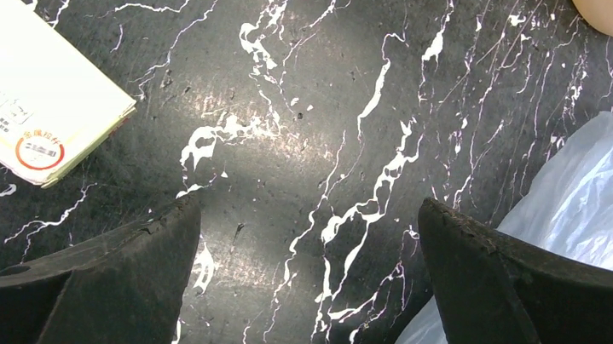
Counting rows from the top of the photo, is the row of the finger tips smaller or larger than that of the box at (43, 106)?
larger
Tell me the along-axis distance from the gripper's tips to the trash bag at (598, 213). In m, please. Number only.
0.076
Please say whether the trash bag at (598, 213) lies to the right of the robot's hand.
yes
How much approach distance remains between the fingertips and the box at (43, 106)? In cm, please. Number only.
3.4
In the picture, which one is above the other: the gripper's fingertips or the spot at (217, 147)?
the spot at (217, 147)
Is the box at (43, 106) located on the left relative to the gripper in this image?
yes
